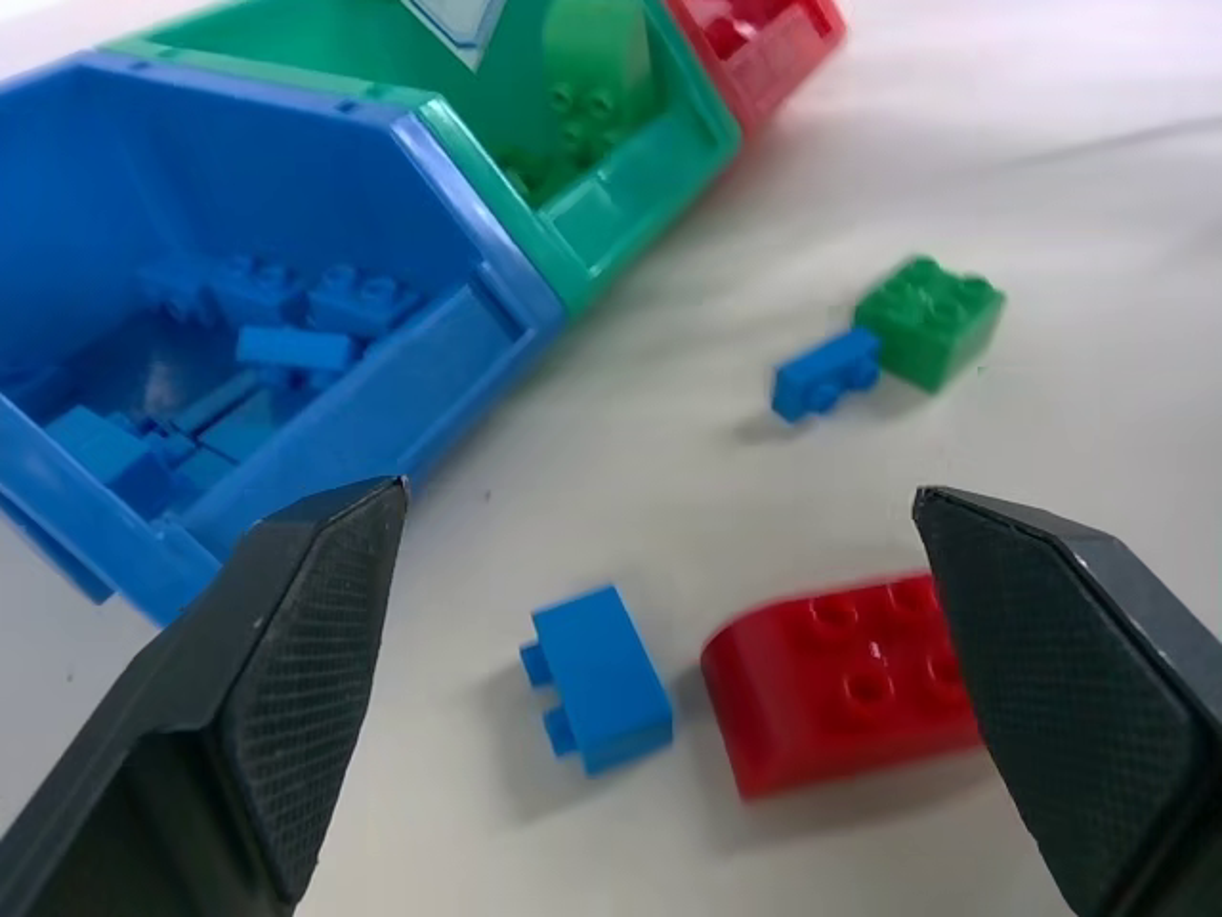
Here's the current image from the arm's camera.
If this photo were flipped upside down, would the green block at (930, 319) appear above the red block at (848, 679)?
No.

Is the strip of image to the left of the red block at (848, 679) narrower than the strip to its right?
No.

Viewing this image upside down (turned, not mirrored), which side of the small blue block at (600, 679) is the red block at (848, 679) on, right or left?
Left.

